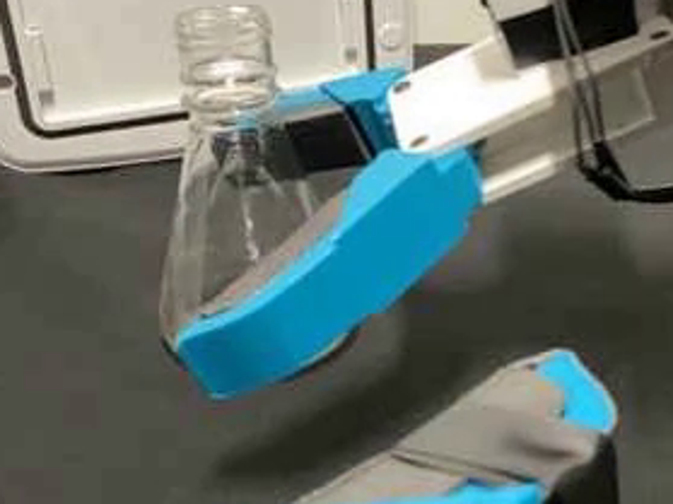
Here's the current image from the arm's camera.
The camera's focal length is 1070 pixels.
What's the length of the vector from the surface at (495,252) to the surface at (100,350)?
~7.1in.
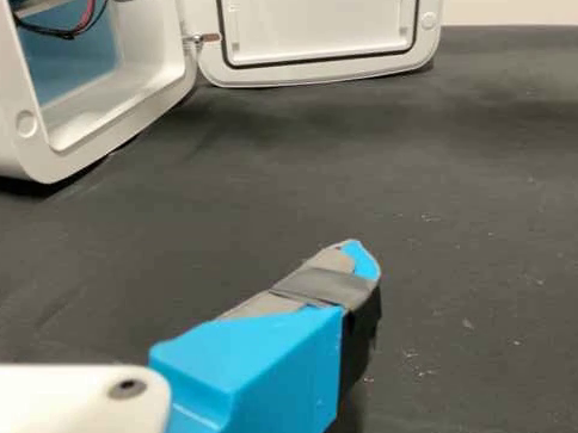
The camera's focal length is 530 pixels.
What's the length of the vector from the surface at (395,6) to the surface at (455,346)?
~16.7in.
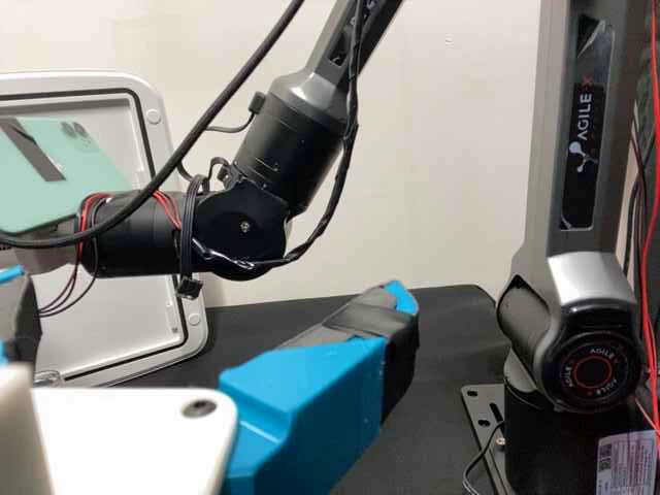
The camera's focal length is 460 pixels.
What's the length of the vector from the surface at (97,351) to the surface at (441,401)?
~15.5in.
